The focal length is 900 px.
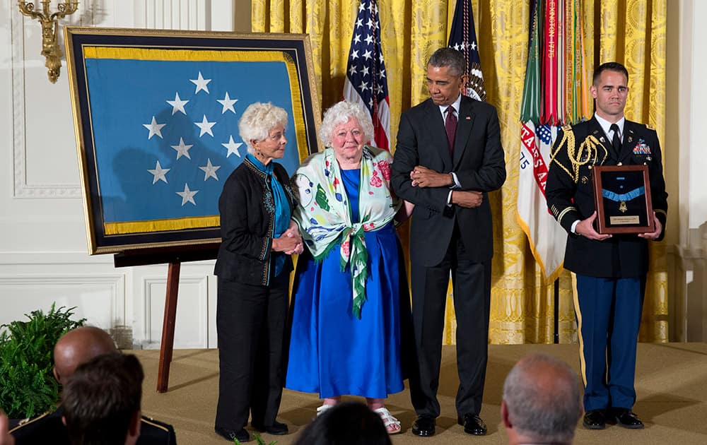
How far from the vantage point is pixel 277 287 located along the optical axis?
416cm

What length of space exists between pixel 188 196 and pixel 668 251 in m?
3.57

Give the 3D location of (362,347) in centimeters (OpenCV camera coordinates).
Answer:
(4, 58, 420)

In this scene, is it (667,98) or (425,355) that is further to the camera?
(667,98)

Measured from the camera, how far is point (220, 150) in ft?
16.1

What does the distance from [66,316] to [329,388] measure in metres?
1.96

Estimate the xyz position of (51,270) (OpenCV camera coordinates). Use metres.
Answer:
(-2.01, 0.32, 6.00)

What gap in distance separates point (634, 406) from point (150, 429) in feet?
10.2

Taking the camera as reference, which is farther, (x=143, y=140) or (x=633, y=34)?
(x=633, y=34)

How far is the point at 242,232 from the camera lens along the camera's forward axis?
4.00 m

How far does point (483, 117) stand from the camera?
13.9ft

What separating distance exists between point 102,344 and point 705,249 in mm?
4828

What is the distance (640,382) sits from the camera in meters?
5.18

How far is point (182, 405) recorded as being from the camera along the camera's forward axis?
4758 mm

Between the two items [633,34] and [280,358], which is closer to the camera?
[280,358]

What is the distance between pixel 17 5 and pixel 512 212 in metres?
3.60

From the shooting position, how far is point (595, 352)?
429 cm

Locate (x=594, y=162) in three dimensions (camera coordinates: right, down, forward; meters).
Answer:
(1.15, -0.29, 4.30)

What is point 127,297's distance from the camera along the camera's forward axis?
19.9 ft

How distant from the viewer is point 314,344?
4.25 m

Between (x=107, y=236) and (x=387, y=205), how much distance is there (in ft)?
4.70
